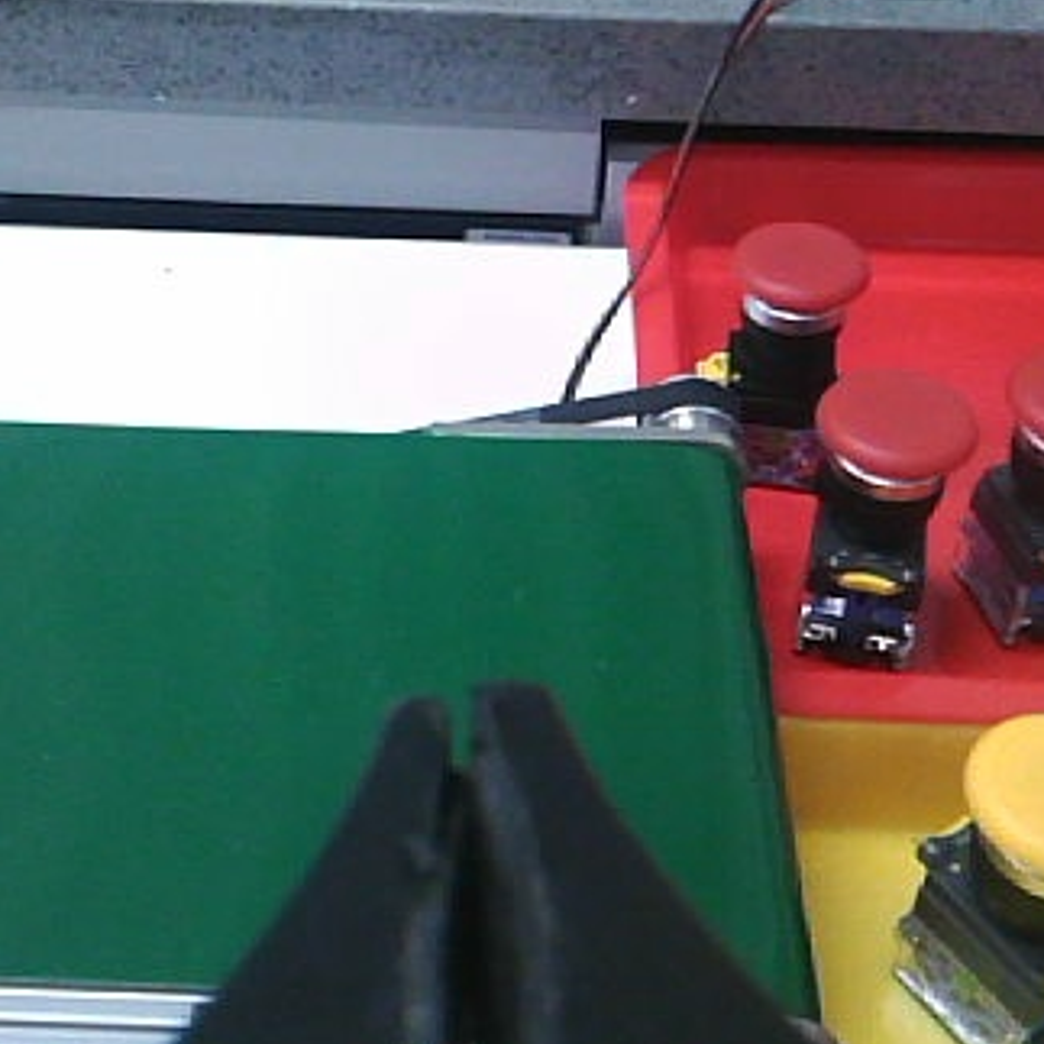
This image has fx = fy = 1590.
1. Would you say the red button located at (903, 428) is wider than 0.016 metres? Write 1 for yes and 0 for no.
1
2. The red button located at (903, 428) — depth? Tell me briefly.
The red button located at (903, 428) appears at a camera distance of 38.3 centimetres.
